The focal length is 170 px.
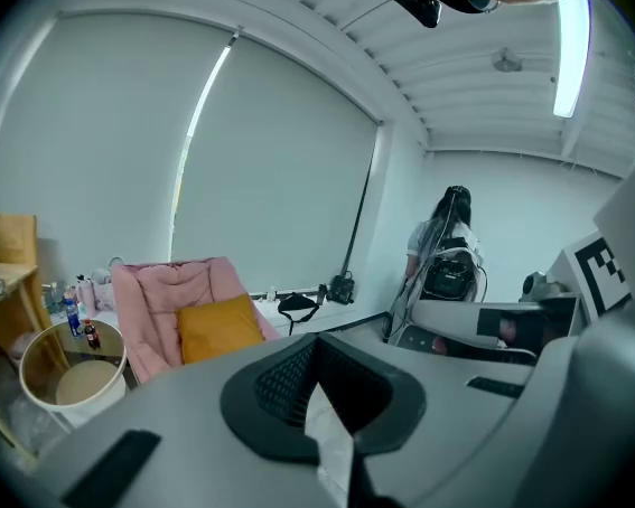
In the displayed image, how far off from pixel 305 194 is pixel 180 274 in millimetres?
1085

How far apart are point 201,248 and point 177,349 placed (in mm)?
661

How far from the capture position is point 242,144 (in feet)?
3.136

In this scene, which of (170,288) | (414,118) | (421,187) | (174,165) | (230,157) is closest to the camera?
(170,288)

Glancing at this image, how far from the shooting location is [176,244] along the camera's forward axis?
2.907 feet

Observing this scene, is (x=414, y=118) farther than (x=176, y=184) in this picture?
Yes

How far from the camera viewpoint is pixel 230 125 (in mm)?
864

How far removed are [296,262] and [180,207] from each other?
101.6 centimetres

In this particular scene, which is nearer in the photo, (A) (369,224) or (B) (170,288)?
(B) (170,288)

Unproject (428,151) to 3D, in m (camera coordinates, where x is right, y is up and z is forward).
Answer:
(1.749, 1.604, 2.146)

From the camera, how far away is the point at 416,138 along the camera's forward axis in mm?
1881

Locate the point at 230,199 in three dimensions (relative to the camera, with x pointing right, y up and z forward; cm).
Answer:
(-58.7, 36.7, 102.9)

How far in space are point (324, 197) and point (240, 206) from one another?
0.762m

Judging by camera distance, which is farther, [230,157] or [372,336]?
[372,336]

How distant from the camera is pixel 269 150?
1.078 m

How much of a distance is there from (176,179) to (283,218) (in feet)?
2.656

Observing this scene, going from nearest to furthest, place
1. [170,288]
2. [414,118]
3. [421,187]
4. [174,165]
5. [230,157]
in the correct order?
1. [170,288]
2. [174,165]
3. [230,157]
4. [414,118]
5. [421,187]

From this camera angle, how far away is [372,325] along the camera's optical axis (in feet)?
7.546

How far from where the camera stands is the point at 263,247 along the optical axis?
1.292 m

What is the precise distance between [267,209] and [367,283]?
57.27 inches

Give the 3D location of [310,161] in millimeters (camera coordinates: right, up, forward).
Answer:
(-53, 777, 1311)

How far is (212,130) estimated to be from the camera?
80.9 centimetres

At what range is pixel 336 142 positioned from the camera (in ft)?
4.612
